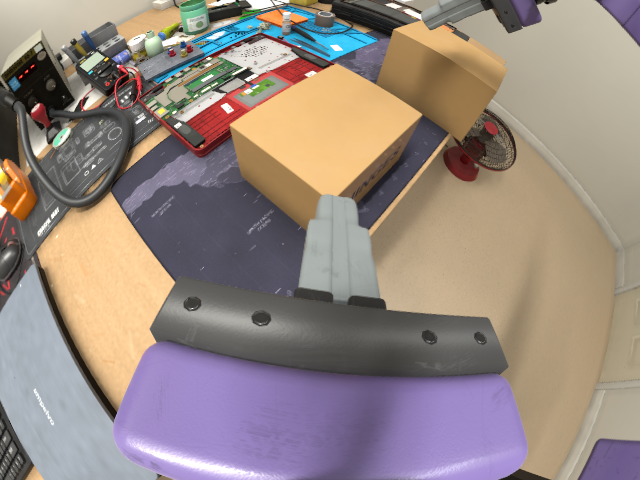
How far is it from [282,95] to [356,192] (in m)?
0.13

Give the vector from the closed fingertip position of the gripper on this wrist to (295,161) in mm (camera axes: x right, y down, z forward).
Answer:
(-29, -55, 72)

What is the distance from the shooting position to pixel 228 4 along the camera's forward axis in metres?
0.49

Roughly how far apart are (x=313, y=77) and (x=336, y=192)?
164 mm

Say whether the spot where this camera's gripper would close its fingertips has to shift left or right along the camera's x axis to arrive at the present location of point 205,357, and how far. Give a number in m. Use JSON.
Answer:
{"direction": "left", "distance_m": 0.032}

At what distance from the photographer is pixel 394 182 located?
1.110 ft

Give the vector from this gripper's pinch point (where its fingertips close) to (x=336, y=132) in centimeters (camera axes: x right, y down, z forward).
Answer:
(0.8, -9.0, 9.0)

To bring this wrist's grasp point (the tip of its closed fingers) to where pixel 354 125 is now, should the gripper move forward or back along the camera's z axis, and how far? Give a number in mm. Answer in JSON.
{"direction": "forward", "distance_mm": 96}

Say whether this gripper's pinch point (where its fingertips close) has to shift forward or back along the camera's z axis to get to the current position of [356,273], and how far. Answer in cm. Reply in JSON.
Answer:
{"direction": "back", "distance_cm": 5.9}

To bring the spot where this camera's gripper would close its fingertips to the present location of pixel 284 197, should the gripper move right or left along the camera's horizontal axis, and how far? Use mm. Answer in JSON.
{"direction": "left", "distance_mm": 45}

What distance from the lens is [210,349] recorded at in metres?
0.05

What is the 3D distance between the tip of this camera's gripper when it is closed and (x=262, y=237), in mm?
156

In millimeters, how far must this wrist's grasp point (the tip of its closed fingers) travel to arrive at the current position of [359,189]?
130

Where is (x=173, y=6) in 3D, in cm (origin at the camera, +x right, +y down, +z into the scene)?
(-49.3, -78.6, 55.7)

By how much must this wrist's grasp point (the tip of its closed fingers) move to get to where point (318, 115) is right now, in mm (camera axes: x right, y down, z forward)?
(-9, -112, 97)

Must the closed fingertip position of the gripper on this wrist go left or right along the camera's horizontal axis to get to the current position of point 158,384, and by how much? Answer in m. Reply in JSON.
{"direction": "left", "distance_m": 0.040}

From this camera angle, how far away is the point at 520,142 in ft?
5.23

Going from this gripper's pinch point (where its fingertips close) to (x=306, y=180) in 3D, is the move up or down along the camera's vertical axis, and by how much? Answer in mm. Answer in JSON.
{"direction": "up", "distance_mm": 36}

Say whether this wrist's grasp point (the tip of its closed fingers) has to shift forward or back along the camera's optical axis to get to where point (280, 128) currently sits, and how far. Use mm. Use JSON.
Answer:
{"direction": "forward", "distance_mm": 85}

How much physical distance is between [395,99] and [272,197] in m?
0.18
